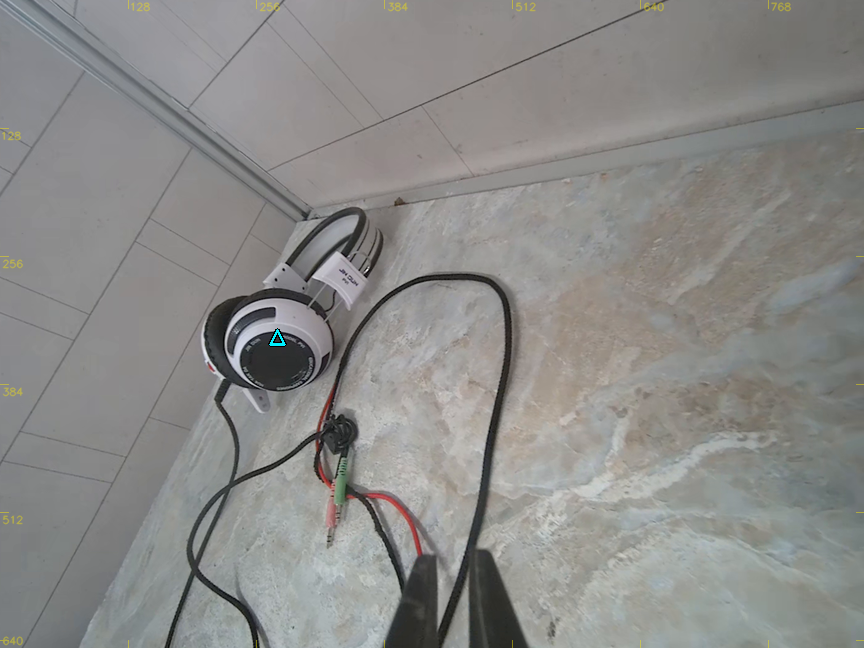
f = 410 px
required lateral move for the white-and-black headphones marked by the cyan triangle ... left
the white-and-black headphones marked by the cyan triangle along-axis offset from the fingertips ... 28.0 centimetres
